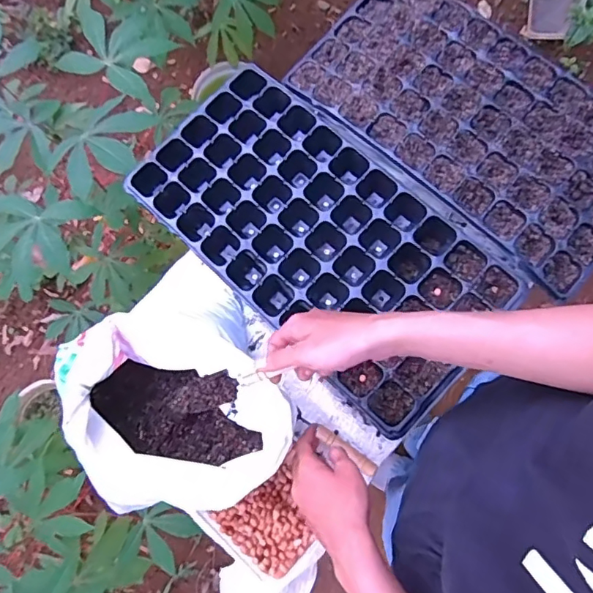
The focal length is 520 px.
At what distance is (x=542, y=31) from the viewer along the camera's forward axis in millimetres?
1593

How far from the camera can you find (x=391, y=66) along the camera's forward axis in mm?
760

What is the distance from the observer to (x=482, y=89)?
0.751m

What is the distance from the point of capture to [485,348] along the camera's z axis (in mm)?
427

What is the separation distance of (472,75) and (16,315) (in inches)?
51.59

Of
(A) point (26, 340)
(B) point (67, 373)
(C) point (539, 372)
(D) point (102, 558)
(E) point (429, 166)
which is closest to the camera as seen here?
(C) point (539, 372)

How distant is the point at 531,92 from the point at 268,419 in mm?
592

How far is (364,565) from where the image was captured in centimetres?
44.4

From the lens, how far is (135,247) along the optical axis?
1.098m

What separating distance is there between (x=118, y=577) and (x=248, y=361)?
2.129ft

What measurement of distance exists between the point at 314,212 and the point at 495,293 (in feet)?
0.878

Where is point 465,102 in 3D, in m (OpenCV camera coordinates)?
(0.244, -0.281, 0.746)

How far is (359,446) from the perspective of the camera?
0.679 metres

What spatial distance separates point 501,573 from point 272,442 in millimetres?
266

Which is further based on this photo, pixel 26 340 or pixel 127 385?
pixel 26 340

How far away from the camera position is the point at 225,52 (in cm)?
130.5

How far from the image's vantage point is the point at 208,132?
2.554 ft

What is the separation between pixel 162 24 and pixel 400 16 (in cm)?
54.3

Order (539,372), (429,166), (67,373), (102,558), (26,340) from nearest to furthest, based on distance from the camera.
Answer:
(539,372), (67,373), (429,166), (102,558), (26,340)

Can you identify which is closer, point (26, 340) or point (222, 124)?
point (222, 124)

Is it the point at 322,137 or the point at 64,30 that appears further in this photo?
the point at 64,30

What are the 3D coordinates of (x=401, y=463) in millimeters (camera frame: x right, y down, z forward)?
(273, 433, 1340)

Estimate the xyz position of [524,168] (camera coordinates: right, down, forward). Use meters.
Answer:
(0.316, -0.178, 0.715)
